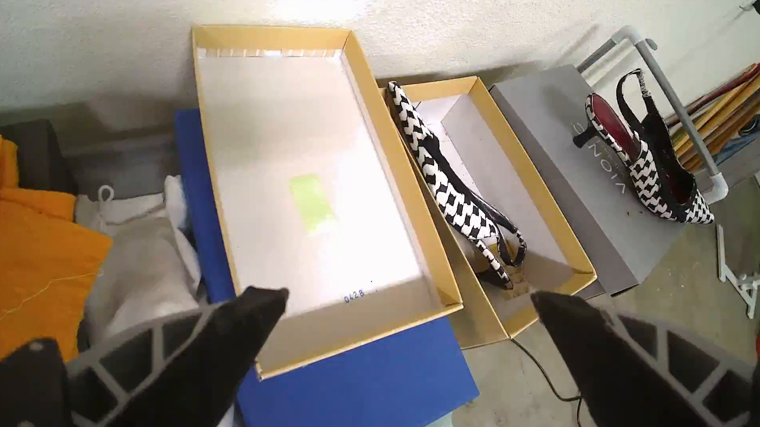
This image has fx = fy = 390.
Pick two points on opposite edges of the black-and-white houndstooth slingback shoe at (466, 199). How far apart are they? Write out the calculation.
Real span ≈ 23.5 cm
Edge pixels: (396, 83), (506, 263)
Span in pixels = √((506 - 396)² + (263 - 83)²) = 211 px
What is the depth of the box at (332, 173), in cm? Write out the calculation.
Real span ≈ 15.7 cm
Edge pixels: (217, 205), (405, 154)
Span in pixels = √((405 - 217)² + (205 - 154)²) = 195 px
Distance = focal length × real span / span in pixels = 390 × 15.7 / 195 = 31.4 cm
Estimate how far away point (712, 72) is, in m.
1.110
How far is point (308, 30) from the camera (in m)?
0.354
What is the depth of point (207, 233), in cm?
28.1
